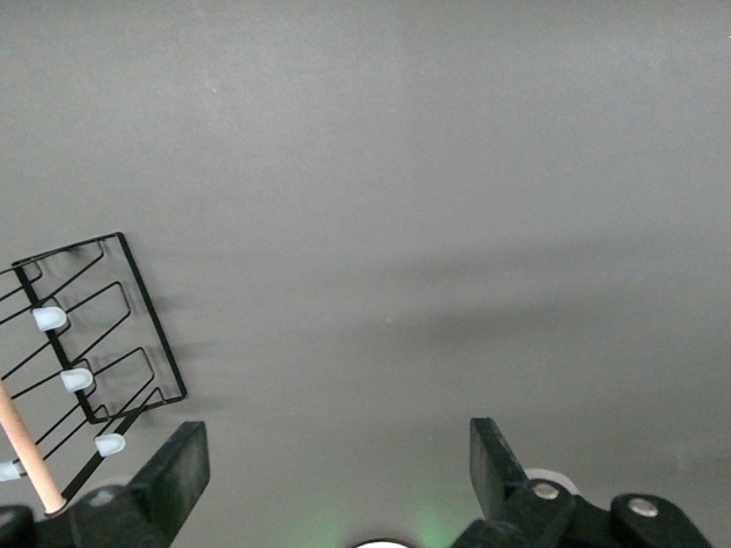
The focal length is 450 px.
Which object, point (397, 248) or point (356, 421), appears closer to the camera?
point (397, 248)

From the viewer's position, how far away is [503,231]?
548 millimetres

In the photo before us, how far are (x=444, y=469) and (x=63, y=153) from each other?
0.63m

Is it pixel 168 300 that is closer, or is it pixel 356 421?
pixel 168 300

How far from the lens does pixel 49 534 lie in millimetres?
100

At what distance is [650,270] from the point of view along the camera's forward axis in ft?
1.86

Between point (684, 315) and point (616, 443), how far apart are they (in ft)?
0.66

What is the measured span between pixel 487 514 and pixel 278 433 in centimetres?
53.4

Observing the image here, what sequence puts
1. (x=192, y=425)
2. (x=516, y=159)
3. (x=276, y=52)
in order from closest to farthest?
(x=192, y=425), (x=276, y=52), (x=516, y=159)

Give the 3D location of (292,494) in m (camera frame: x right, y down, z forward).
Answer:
(-0.104, 0.315, 0.635)

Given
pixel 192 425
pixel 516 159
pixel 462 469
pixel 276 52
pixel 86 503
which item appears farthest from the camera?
pixel 462 469

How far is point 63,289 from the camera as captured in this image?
55.1 cm

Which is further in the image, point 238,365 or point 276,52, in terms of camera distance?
point 238,365

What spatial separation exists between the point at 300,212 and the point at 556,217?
0.31m

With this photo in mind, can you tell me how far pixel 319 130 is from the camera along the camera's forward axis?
513 millimetres

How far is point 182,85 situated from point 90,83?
0.10 meters

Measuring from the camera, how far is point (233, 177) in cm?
52.3

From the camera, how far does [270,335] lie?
0.57 m

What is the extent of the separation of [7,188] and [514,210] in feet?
1.95

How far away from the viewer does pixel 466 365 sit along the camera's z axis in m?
0.59

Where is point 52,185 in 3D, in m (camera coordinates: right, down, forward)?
(-0.362, -0.102, 0.519)

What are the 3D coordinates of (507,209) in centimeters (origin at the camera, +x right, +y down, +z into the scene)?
(17.2, -7.8, 54.2)

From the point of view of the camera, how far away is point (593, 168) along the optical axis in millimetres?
533
